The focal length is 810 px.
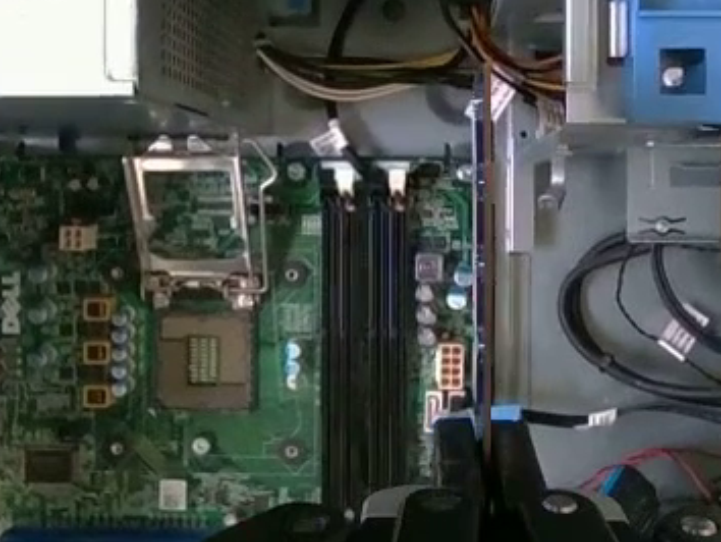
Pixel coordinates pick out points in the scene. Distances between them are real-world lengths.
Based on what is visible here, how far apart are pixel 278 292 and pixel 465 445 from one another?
20.3cm

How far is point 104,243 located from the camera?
1.153 feet

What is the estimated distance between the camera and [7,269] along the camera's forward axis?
35.8 centimetres

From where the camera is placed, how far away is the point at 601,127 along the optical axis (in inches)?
7.51

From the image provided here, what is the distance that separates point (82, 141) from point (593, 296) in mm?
232

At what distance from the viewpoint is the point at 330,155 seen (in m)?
0.34

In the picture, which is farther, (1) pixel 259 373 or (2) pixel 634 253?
(1) pixel 259 373

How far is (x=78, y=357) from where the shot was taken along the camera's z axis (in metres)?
0.36

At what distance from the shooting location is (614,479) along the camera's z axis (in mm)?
336

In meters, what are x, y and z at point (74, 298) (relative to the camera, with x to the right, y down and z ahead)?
(-0.121, 0.011, 0.355)

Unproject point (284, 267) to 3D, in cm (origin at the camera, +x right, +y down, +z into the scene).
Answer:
(-3.2, -0.2, 34.5)

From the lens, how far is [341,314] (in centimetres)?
33.9

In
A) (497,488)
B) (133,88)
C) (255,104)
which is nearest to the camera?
(497,488)

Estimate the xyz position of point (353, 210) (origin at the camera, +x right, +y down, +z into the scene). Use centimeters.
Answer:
(-0.3, -2.5, 33.3)

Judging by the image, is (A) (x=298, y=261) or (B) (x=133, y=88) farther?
(A) (x=298, y=261)

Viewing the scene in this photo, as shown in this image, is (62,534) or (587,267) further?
(62,534)

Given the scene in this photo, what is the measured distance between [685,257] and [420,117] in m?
0.13

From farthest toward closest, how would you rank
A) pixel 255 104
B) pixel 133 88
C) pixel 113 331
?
pixel 113 331 → pixel 255 104 → pixel 133 88

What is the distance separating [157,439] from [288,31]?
183mm

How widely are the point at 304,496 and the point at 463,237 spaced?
0.423ft

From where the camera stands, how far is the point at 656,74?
17.5 centimetres

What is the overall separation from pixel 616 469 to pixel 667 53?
21.7 cm

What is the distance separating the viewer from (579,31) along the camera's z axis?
7.06 inches
